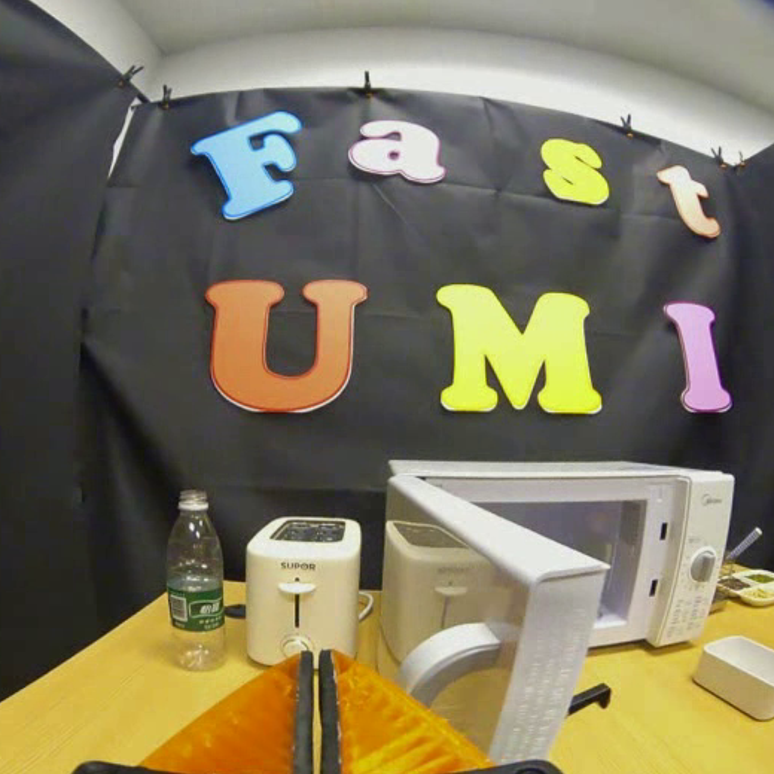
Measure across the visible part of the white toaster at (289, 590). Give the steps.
True size: about 10.8 cm
Edges: (247, 590), (357, 590)
Size in pixels = 357 - 247 = 110 px
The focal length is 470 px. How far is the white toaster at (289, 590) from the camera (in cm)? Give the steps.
Depth = focal length * true size / size in pixels = 470 * 10.8 / 110 = 46.1 cm
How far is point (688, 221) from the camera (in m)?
0.827
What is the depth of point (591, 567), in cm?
12.0
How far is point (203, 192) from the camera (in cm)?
85.4
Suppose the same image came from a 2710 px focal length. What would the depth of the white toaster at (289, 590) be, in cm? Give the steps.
Depth = focal length * true size / size in pixels = 2710 * 10.8 / 110 = 266.1 cm
